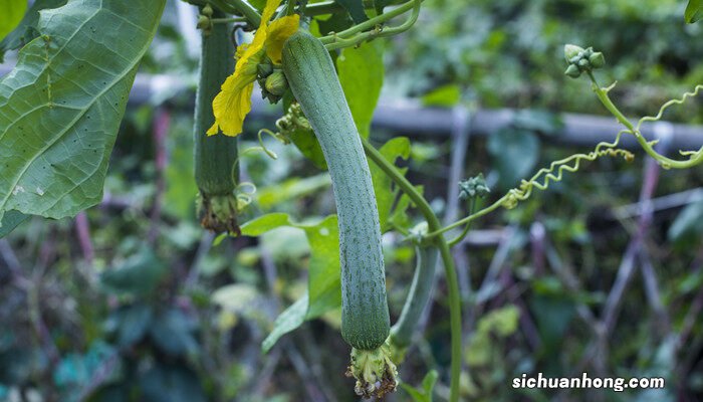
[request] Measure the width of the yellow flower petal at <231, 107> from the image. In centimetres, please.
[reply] 2.7 cm
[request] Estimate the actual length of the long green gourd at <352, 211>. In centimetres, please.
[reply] 25.6 cm
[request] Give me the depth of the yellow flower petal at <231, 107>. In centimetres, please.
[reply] 81.9 cm
